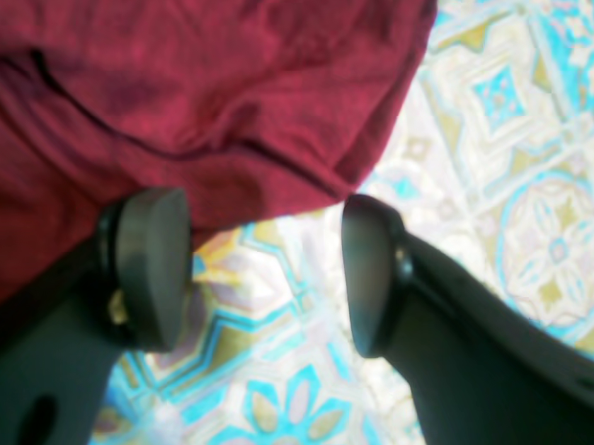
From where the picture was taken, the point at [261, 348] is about 6 inches away.
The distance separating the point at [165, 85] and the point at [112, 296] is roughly 4 inches.
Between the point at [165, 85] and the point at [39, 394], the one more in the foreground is the point at [39, 394].
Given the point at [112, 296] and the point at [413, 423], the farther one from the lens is the point at [413, 423].
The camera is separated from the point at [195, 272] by 6 inches.
